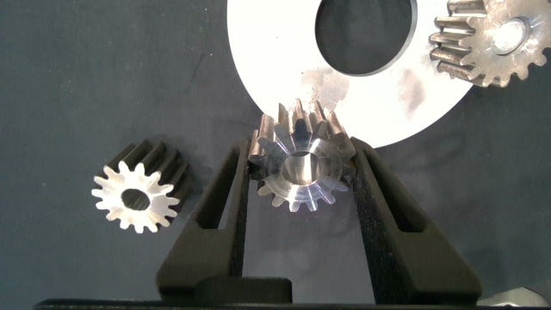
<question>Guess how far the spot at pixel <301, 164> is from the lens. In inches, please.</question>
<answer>4.3 in</answer>
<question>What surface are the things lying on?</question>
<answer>They are lying on a dark, flat surface.</answer>
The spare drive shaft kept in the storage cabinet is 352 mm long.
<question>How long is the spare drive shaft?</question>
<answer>The spare drive shaft is 352 mm long.</answer>
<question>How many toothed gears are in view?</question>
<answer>There are three toothed gears in view.</answer>
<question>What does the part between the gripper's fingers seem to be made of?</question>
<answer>Shiny metal</answer>
